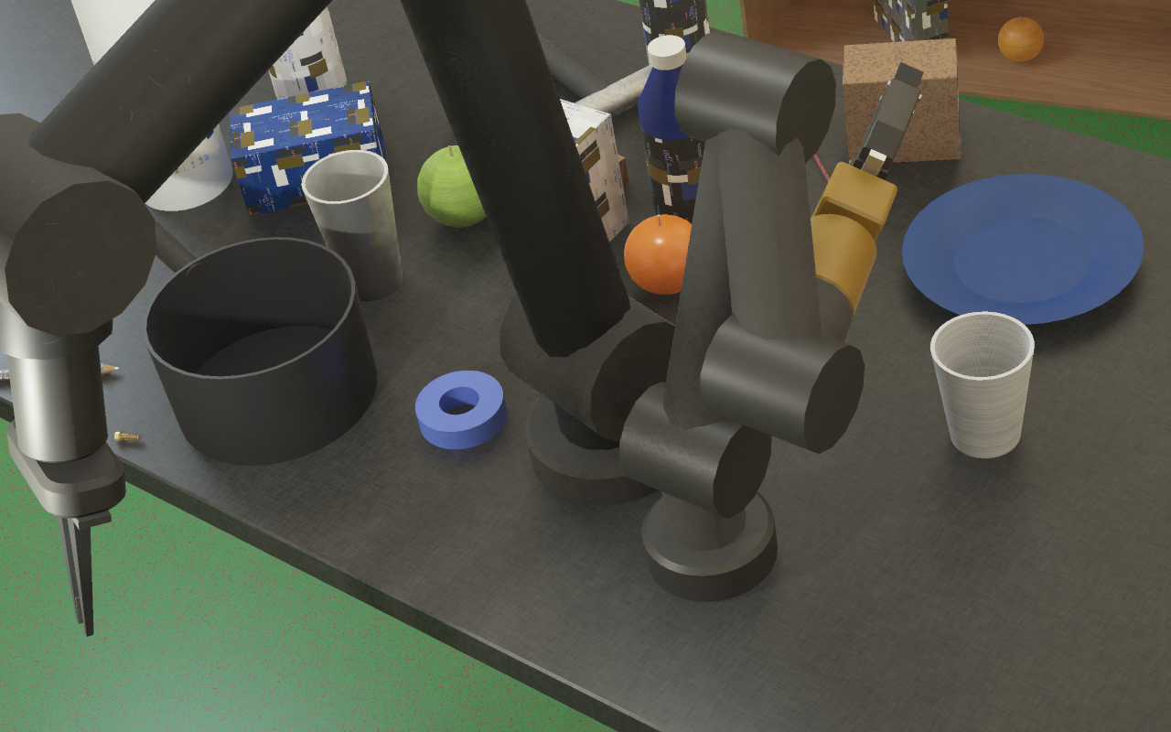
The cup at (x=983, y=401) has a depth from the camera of 1.6 metres.
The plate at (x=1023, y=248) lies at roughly 1.8 metres from the camera.
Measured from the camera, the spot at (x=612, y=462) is 1.6 metres away.
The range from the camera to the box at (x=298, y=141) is 1.9 metres.
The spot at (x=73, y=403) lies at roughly 1.3 metres from the camera.
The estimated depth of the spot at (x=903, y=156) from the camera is 1.9 metres.
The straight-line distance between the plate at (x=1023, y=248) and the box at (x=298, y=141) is 0.6 metres.
